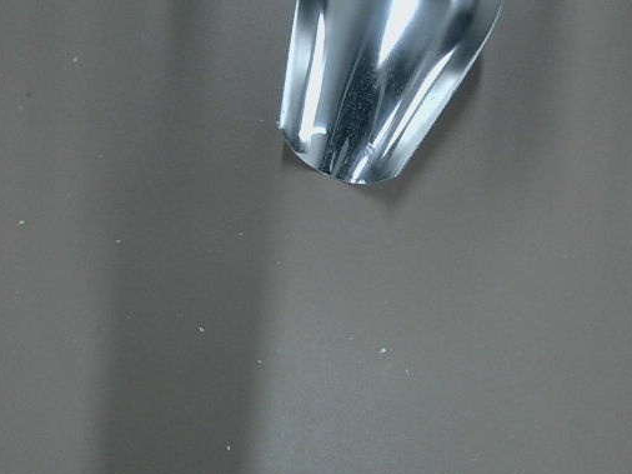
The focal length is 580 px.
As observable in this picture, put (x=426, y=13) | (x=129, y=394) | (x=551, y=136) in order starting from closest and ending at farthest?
(x=426, y=13) → (x=551, y=136) → (x=129, y=394)

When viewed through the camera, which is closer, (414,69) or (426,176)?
(414,69)

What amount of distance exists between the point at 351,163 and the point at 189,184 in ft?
0.30

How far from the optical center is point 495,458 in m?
0.32

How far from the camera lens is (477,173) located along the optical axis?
0.32m

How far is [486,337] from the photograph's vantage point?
0.32 m

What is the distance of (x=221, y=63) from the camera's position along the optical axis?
32.3 cm

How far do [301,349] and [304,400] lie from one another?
0.096 ft

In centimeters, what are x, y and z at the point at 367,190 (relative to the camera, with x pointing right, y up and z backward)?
(2.9, 2.6, -32.1)

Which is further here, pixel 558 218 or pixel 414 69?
pixel 558 218

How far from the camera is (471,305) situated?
0.32 meters

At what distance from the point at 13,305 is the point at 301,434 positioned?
180 mm

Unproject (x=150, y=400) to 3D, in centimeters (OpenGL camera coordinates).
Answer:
(-9.4, -9.4, -33.4)

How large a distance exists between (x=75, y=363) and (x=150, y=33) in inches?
7.52

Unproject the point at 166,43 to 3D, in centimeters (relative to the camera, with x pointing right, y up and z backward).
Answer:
(-8.3, 10.8, -32.4)

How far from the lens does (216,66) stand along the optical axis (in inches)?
12.71

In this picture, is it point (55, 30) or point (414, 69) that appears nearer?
point (414, 69)

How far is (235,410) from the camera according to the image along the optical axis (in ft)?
1.09

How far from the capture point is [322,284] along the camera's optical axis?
32.5 cm

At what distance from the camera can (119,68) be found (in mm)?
326

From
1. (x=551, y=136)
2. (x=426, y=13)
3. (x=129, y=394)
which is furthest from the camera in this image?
(x=129, y=394)

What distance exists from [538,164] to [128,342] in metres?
0.25

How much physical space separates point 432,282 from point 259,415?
12.4cm
